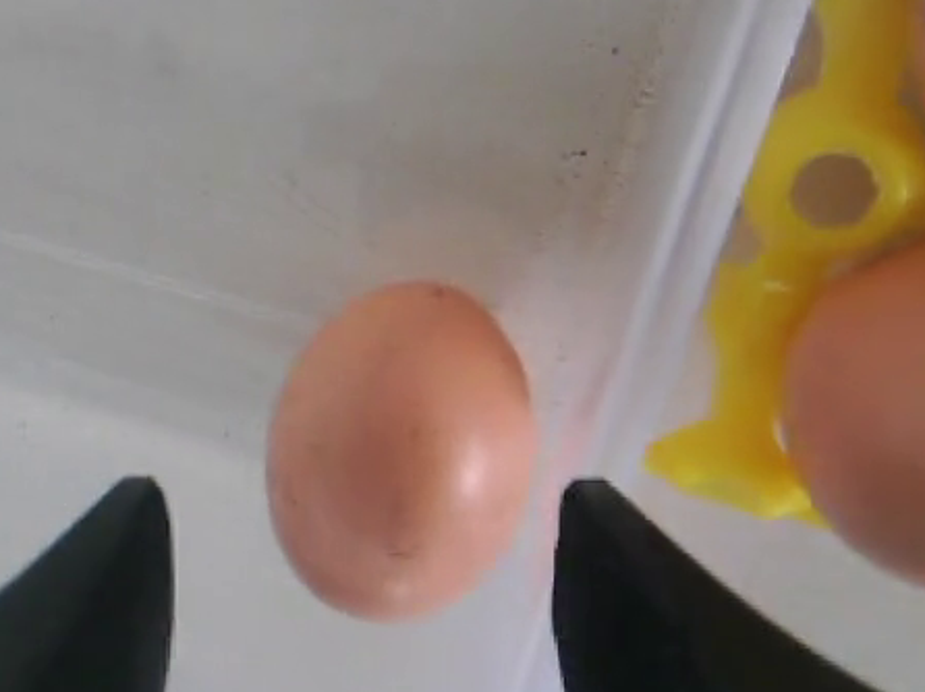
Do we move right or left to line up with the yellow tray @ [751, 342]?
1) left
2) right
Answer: 2
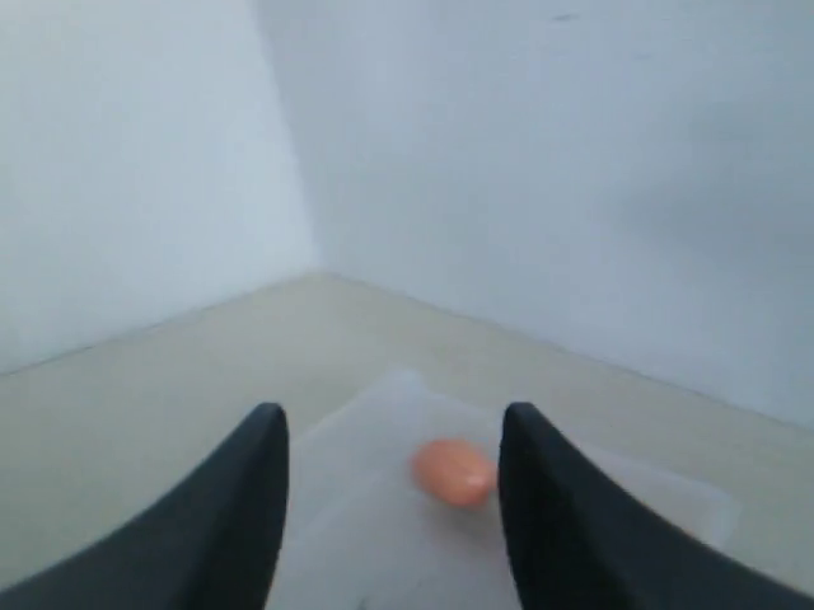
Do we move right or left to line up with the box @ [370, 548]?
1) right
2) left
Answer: 2
